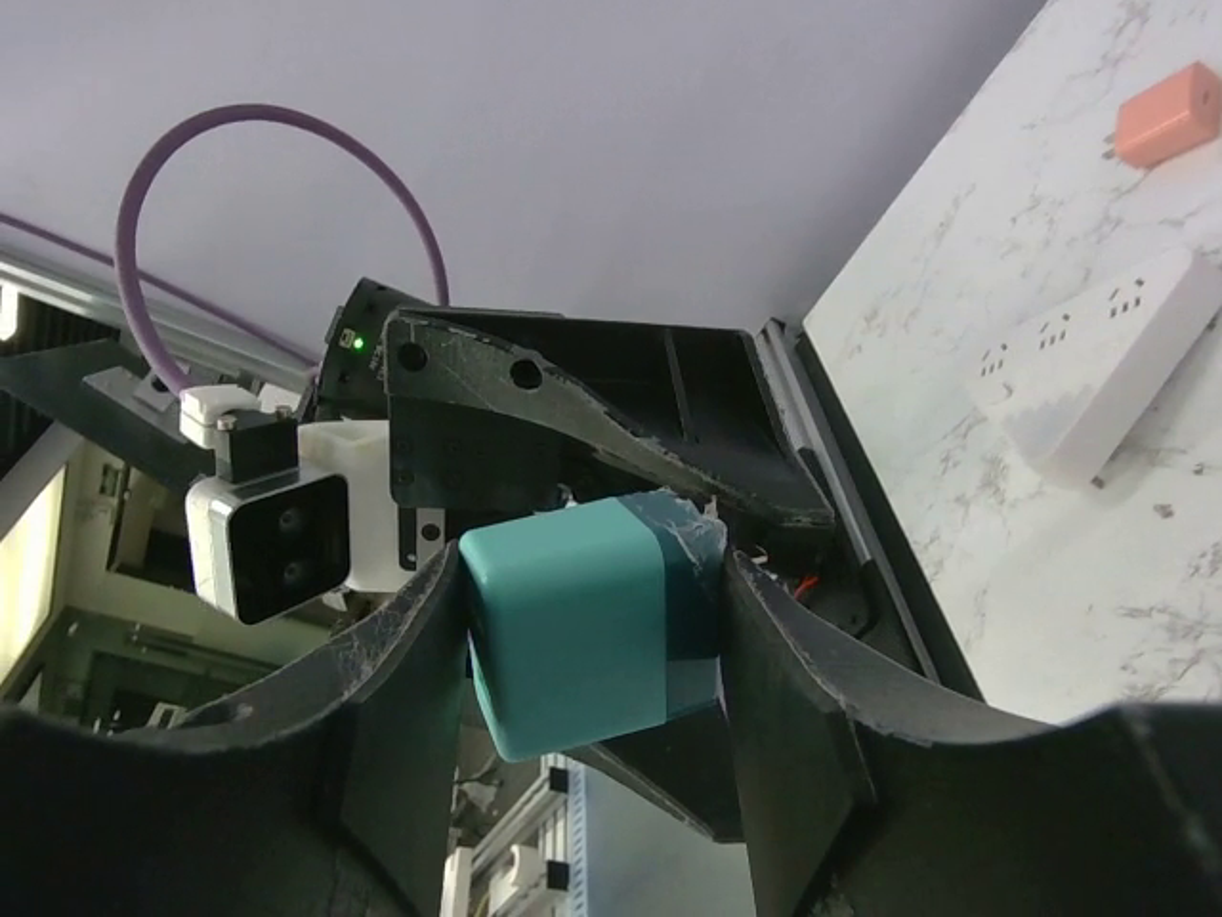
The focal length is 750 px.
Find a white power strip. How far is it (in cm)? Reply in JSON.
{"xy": [1117, 373], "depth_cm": 38.1}
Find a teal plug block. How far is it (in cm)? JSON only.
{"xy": [573, 642], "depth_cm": 12.8}
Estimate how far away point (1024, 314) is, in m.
0.504
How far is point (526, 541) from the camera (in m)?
0.131
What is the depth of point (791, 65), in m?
0.669
